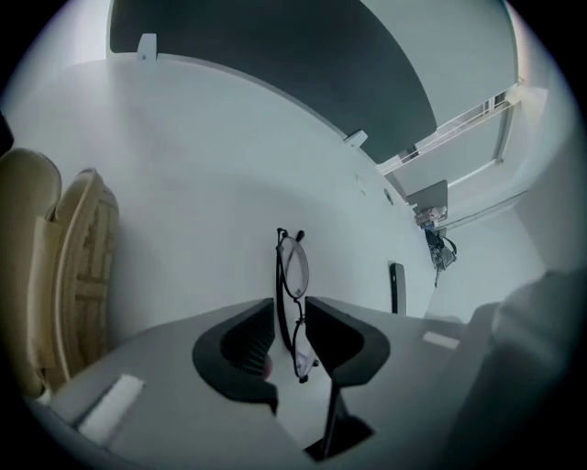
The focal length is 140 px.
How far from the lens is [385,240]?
0.281 m

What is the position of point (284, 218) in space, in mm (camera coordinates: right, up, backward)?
(-7, 14, -137)

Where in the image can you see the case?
(78,276)

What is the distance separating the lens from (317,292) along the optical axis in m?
0.134

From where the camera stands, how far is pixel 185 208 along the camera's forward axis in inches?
3.47

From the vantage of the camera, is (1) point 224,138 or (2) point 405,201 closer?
(1) point 224,138

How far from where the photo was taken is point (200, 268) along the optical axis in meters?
0.084

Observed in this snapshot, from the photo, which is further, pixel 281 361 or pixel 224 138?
pixel 224 138

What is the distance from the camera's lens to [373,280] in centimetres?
20.4

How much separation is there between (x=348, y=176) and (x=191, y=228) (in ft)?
0.901

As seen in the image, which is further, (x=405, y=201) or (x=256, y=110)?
(x=405, y=201)

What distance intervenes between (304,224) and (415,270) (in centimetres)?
53.6

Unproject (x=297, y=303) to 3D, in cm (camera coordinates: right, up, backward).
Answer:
(0.5, -6.4, -11.8)

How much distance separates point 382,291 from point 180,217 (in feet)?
0.994

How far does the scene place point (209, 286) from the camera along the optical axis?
8.4cm

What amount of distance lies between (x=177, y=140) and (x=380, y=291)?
34.4 centimetres

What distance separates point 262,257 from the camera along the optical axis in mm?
113

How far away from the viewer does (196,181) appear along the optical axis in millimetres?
97
